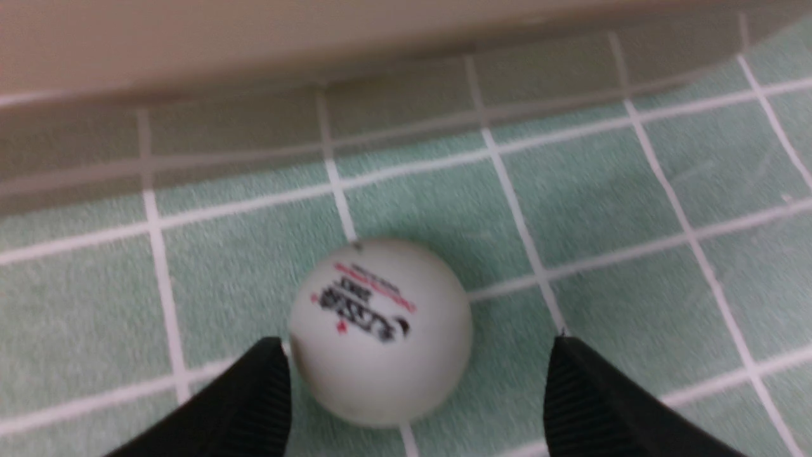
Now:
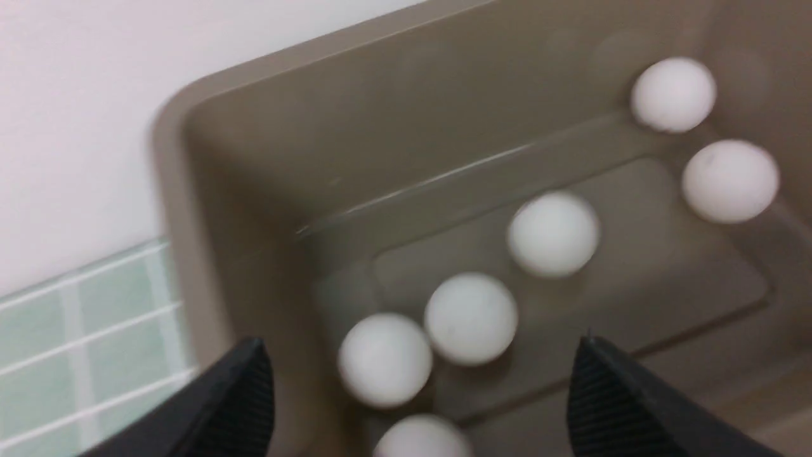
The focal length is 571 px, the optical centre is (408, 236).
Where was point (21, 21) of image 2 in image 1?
out of view
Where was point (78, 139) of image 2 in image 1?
out of view
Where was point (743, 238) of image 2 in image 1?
out of view
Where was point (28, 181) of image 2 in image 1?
out of view
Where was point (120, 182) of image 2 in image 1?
out of view
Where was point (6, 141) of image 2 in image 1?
out of view
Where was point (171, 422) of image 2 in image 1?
on the gripper
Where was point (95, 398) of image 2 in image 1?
out of view
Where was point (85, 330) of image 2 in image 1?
out of view
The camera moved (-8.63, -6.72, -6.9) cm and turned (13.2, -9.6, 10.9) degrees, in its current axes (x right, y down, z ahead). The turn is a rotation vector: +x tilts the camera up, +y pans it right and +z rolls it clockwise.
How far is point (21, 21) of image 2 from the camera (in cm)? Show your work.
Same point in image 1: out of view, so can't triangulate
Depth ~ 19.9 cm
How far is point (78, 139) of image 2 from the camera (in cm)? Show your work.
Same point in image 1: out of view, so can't triangulate
Depth ~ 24.5 cm
